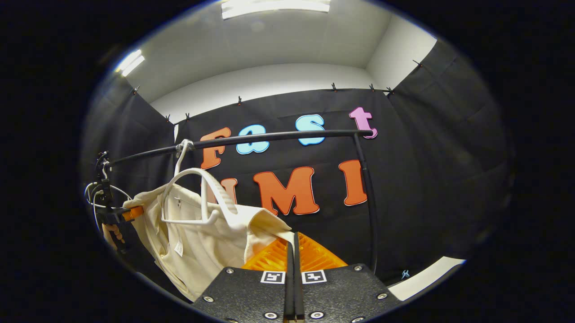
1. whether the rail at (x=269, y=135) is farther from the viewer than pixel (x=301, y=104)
No.
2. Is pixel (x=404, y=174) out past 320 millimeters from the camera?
Yes.
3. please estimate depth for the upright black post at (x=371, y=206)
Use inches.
I'd say 10.3 inches.
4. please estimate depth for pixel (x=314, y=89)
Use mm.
Somewhere near 1156 millimeters.
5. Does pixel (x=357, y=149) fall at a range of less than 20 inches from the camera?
Yes.
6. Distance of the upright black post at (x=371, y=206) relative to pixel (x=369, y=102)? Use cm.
Roughly 108.9 centimeters in a straight line.
